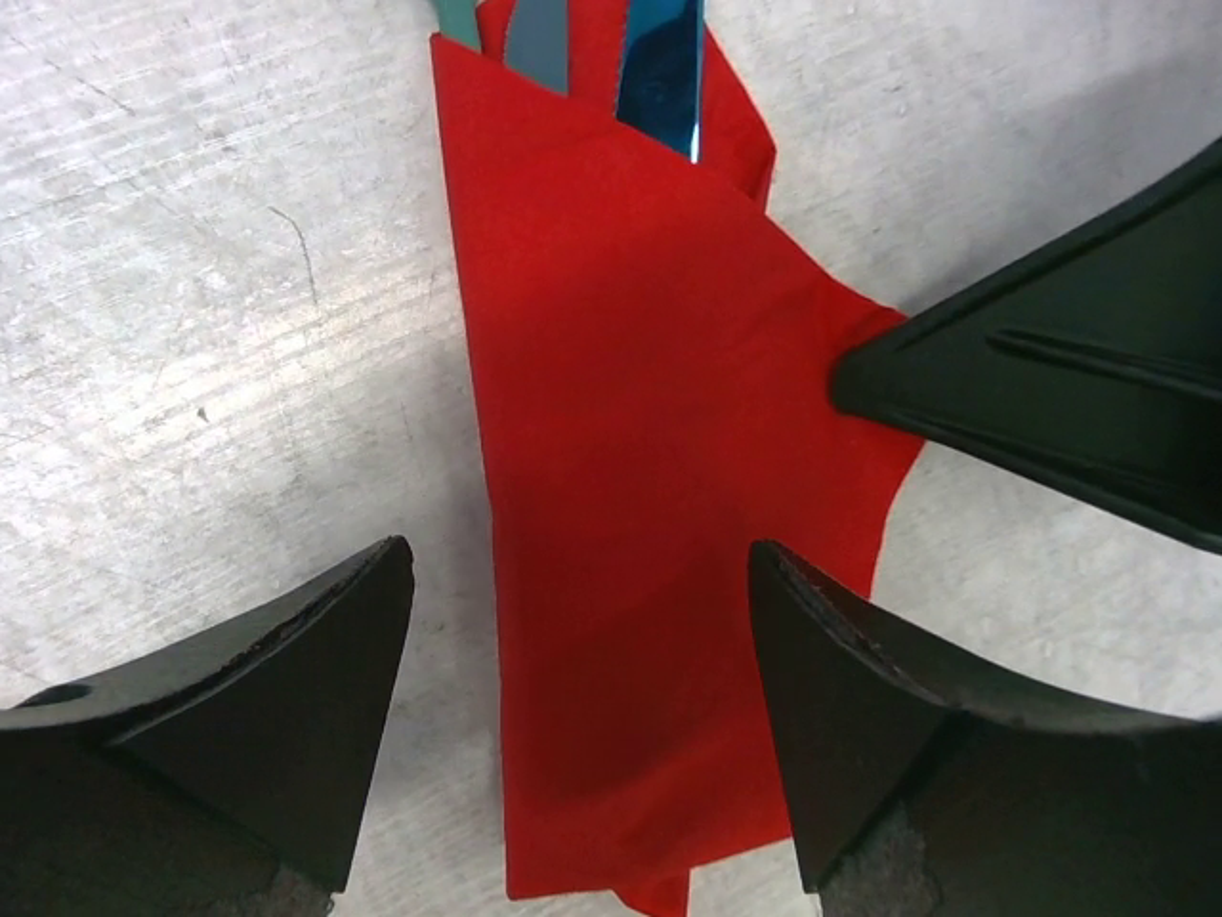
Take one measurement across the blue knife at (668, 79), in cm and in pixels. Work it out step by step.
Physical size ~ 1.7 cm
Edge pixels: (620, 77), (698, 81)
Size in pixels = sqrt((698 - 620)**2 + (81 - 77)**2) = 78 px
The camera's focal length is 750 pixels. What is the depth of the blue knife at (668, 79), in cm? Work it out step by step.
Depth = focal length * physical size / size in pixels = 750 * 1.7 / 78 = 16.3 cm
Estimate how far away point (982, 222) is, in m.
0.185
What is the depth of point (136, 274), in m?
0.144
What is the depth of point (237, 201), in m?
0.146
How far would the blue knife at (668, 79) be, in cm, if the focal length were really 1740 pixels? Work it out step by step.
Depth = focal length * physical size / size in pixels = 1740 * 1.7 / 78 = 37.9 cm
